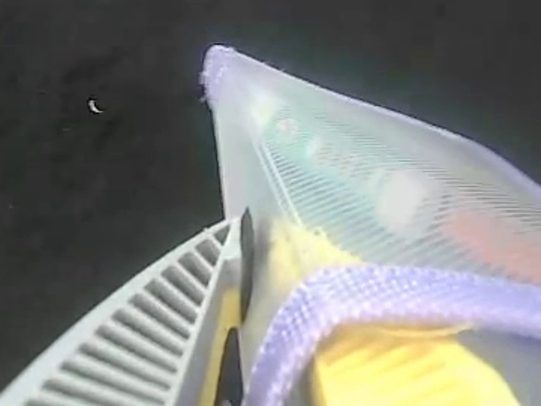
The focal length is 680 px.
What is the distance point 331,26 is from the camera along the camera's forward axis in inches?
11.86

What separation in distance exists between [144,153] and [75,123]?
0.096ft

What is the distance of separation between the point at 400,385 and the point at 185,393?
2.9 cm

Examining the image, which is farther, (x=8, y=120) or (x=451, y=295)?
(x=8, y=120)

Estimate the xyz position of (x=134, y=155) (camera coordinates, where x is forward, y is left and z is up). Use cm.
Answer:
(27.7, 5.4, 1.9)

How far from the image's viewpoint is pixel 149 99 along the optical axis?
0.282 meters

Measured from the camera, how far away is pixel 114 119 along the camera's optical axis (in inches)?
10.98

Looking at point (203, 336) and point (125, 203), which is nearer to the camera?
point (203, 336)

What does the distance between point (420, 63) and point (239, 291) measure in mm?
210

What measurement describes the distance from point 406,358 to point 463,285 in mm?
17

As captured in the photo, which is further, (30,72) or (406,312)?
(30,72)

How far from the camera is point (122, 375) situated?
9.6 cm

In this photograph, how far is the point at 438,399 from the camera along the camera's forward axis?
89 millimetres

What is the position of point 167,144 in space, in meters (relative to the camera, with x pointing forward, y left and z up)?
(0.280, 0.042, 0.024)

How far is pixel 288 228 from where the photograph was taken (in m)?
0.135

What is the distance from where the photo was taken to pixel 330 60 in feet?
0.977

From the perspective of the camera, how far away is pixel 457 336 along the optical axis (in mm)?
100

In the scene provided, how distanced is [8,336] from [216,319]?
17.2cm

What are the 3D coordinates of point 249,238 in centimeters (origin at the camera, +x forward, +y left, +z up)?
(13.7, 0.4, -0.7)

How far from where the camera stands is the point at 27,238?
266mm
